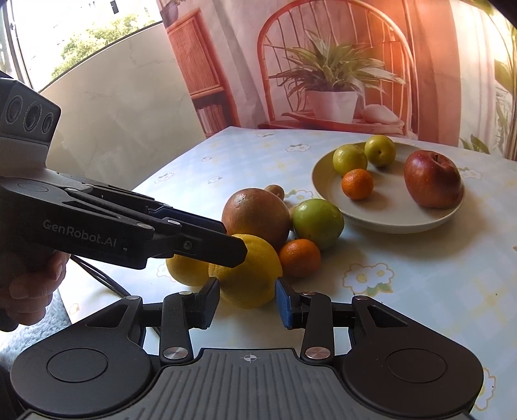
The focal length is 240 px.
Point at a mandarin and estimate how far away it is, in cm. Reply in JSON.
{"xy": [300, 257], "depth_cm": 18.8}
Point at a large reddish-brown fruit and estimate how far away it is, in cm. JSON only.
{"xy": [255, 215], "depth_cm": 20.3}
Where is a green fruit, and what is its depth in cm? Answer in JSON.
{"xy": [318, 223], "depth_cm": 19.9}
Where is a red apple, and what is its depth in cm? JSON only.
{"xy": [433, 178], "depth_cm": 17.9}
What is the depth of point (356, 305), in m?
0.081
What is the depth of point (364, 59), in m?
0.388
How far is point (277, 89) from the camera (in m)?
0.585
